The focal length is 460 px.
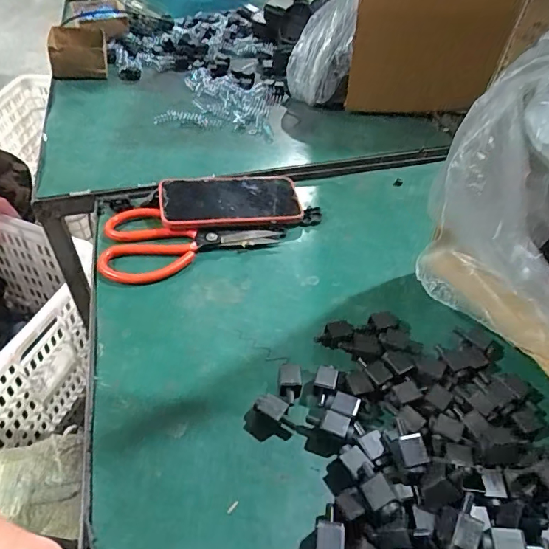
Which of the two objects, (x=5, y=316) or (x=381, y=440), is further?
(x=5, y=316)

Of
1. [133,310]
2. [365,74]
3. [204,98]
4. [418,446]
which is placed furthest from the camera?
[365,74]

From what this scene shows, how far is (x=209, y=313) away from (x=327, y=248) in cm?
15.7

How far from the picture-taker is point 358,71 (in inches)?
32.77

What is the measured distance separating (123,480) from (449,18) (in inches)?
27.52

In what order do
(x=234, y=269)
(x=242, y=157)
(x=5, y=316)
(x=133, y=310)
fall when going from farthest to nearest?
(x=5, y=316) > (x=242, y=157) > (x=234, y=269) > (x=133, y=310)

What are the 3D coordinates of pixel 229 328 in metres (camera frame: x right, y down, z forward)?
(-0.042, 0.051, 0.426)

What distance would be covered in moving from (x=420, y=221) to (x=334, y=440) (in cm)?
28.7

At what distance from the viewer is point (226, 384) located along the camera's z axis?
385 millimetres

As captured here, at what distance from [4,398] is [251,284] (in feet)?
1.842

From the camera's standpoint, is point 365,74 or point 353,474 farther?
point 365,74

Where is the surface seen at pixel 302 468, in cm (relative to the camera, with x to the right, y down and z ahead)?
(2.1, 14.4, 33.9)

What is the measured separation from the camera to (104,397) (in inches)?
14.64

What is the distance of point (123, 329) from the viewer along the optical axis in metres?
0.423

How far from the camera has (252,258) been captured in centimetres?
49.5

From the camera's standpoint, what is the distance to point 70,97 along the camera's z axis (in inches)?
29.94

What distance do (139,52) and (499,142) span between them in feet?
2.507

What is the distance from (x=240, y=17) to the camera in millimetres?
937

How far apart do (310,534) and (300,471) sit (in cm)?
4.4

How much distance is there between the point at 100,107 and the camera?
745 mm

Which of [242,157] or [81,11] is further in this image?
[81,11]

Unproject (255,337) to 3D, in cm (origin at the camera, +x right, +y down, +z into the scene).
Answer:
(-1.7, 5.8, 42.1)

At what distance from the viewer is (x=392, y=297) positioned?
455mm
